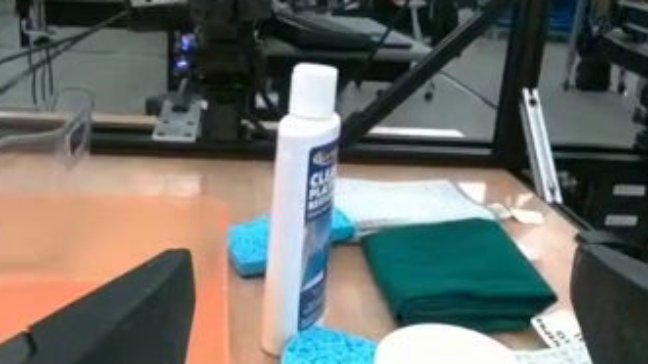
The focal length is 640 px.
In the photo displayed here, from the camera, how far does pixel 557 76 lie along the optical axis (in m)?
4.845

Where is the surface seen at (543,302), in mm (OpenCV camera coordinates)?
(155, 85, 452)

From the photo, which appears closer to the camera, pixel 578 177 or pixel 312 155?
pixel 312 155

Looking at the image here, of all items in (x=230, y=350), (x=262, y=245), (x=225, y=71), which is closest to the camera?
(x=230, y=350)

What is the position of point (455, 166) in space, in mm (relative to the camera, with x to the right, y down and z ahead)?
(162, -19, 788)

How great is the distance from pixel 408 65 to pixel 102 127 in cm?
62.2

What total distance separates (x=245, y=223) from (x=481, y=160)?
1.220ft

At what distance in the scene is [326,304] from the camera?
0.466 metres

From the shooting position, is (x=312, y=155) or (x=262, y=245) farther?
(x=262, y=245)

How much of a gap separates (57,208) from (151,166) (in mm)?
242

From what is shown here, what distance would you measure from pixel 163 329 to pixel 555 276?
49.9 centimetres

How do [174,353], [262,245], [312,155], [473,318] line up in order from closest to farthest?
[174,353] → [312,155] → [473,318] → [262,245]

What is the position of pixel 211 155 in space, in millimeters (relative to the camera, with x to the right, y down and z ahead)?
(-131, -32, 744)

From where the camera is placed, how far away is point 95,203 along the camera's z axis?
45.9 cm

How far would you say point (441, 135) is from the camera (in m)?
0.889

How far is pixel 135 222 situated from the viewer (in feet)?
1.527

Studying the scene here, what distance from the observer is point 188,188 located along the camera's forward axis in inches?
25.67

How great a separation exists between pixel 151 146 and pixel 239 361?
0.393m

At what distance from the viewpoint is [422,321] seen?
44.2 centimetres

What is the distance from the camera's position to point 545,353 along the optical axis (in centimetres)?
39.4

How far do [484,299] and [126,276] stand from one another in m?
0.386

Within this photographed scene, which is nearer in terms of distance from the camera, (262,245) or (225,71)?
(262,245)

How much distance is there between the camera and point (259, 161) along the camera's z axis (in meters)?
0.748
